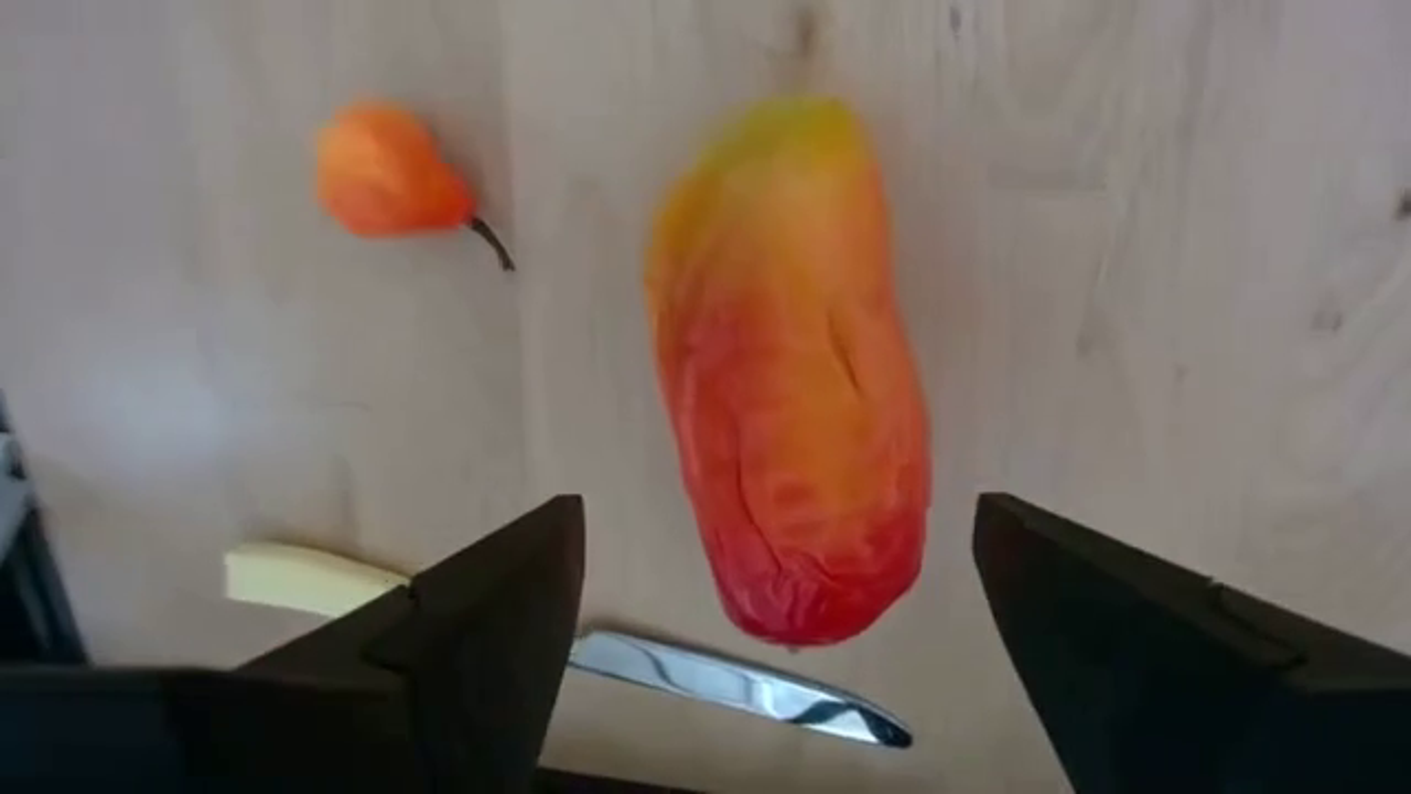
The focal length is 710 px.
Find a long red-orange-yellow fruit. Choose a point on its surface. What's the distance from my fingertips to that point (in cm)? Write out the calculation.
Where the fingertips would meet: at (776, 523), depth ≈ 10.9 cm
Long red-orange-yellow fruit: at (788, 362), depth ≈ 13.3 cm
Ahead = object depth - fingertip depth = 13.3 - 10.9 = 2.4 cm
Right of the fingertips ≈ 0.5 cm
Down from the fingertips ≈ -2.6 cm
Straight-line distance = √(ahead² + right² + down²) = √(2.4² + 0.5² + (-2.6)²) = 3.6 cm
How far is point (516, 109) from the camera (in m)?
0.18
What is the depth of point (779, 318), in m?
0.13
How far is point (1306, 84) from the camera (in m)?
0.14
